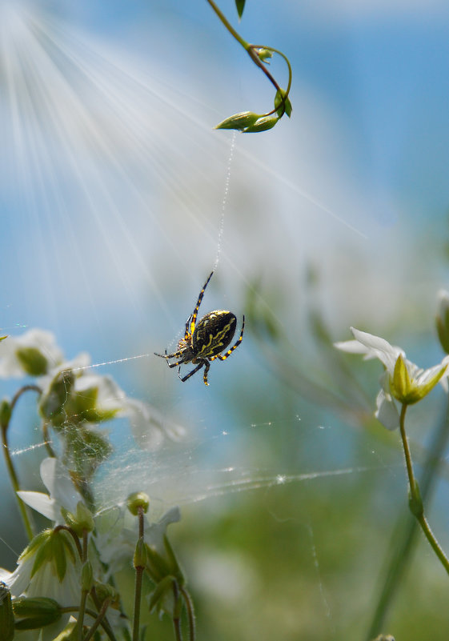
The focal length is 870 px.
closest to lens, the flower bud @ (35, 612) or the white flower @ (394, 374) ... flower bud
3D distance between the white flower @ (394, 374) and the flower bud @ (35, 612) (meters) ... 0.069
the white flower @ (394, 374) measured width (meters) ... 0.017
